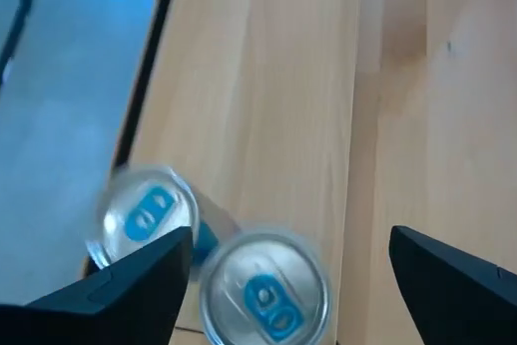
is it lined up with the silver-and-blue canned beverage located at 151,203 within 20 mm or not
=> no
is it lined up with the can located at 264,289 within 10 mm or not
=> no
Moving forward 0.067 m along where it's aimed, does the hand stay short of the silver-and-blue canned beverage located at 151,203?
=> no
